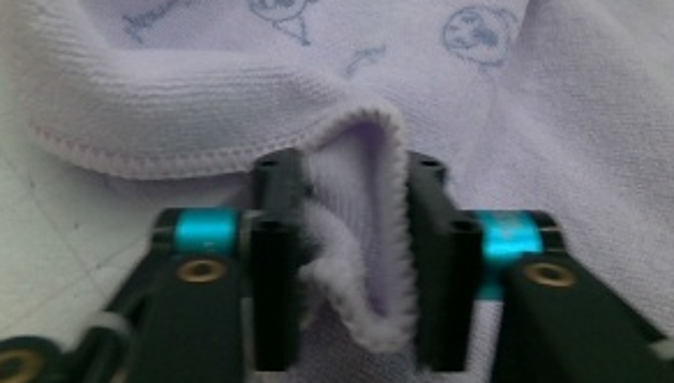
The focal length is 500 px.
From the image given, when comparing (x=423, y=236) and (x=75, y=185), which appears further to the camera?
(x=75, y=185)

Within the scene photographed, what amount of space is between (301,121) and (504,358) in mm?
54

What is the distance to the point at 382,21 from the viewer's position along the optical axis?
129 millimetres

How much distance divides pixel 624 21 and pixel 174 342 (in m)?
0.181

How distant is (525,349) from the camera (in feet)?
0.216

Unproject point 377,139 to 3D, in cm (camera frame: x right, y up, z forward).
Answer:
(0.8, 1.0, 9.8)

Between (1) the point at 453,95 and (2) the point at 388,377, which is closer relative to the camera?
(2) the point at 388,377

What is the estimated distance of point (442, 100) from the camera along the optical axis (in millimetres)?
112

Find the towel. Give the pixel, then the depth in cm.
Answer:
(268, 5), 13.1 cm

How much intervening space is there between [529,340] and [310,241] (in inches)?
1.59

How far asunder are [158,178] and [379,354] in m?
0.052

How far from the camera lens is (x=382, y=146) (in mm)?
98

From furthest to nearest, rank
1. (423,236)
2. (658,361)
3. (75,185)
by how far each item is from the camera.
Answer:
(75,185)
(423,236)
(658,361)

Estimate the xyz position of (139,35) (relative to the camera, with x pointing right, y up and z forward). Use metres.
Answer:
(-0.046, 0.036, 0.111)

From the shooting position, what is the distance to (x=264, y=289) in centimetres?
7.2

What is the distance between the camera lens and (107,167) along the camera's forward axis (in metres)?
0.094

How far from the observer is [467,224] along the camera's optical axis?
0.076 metres

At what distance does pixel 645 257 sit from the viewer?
0.360 ft
